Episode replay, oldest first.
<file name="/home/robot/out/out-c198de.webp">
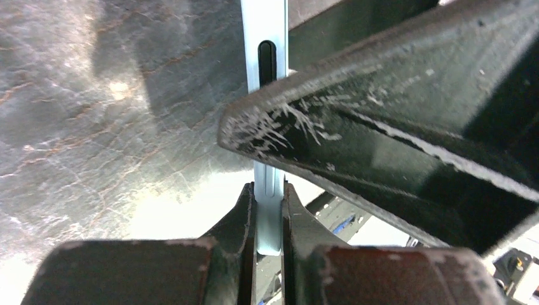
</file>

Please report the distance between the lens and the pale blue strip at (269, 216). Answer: ~9.5 centimeters
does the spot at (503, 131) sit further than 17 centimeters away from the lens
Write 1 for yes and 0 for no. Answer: 0
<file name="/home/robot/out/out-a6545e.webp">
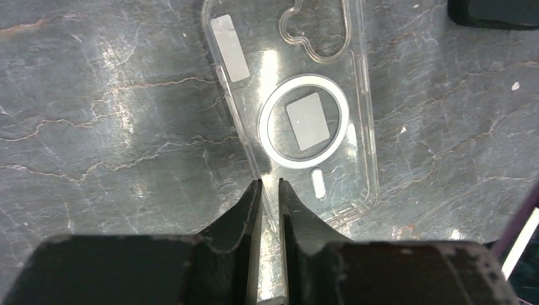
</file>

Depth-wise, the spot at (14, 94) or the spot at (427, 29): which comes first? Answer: the spot at (14, 94)
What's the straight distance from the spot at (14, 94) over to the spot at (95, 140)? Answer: ~3.4 centimeters
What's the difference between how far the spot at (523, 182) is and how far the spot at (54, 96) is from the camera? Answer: ~12.8 centimeters
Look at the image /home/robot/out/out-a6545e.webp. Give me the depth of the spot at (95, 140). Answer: ~12.9 centimeters
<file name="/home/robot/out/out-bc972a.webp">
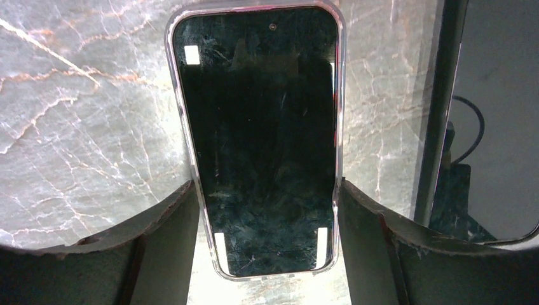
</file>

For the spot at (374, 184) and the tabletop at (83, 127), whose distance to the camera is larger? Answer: the spot at (374, 184)
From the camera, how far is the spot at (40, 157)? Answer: ~14.0 centimeters
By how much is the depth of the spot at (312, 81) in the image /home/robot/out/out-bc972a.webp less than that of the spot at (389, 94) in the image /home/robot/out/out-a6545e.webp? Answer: 4.2 centimeters
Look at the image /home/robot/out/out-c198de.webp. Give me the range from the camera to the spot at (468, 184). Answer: ~7.5 centimeters
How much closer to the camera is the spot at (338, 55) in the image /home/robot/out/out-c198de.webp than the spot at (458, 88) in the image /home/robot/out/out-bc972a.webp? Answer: 7.2 centimeters
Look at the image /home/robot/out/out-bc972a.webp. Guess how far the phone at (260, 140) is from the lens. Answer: ~13.5 centimeters
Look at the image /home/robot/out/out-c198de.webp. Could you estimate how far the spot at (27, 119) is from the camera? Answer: ~9.2 centimeters
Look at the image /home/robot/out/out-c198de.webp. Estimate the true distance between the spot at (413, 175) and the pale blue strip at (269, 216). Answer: ~4.7 centimeters
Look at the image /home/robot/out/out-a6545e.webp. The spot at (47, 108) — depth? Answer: ~11.9 centimeters
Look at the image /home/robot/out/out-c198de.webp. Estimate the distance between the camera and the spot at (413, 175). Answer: ~7.7 centimeters
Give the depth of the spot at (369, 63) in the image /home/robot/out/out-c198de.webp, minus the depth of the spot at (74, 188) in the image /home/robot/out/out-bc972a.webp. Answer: -8.5 centimeters
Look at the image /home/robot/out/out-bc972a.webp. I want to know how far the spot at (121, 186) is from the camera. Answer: ~14.9 centimeters
